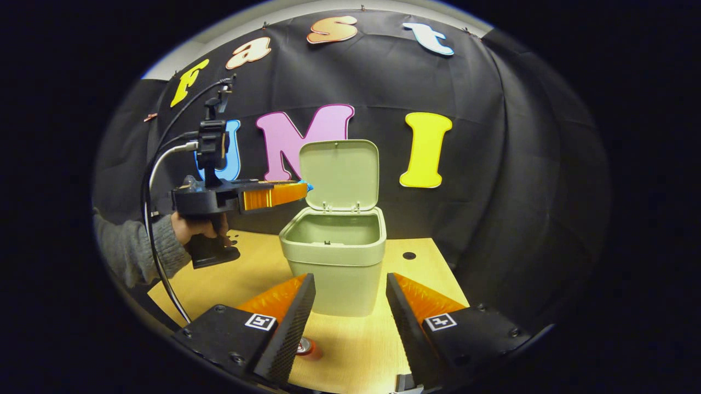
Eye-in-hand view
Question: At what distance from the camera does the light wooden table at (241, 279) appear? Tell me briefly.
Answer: Its depth is about 470 millimeters.

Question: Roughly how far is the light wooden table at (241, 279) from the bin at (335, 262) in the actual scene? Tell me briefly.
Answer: Roughly 446 millimeters in a straight line.

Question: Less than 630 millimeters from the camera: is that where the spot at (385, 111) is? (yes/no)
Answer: yes

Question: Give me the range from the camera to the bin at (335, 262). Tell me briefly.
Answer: 277 millimeters from the camera.

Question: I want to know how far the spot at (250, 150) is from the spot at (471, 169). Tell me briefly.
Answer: Close to 823 millimeters.

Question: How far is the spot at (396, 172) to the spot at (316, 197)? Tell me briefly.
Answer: That's roughly 291 millimeters.

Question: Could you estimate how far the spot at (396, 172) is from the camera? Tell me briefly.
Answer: 572 millimeters or so.

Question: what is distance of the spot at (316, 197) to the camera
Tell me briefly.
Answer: Estimated at 449 millimeters.

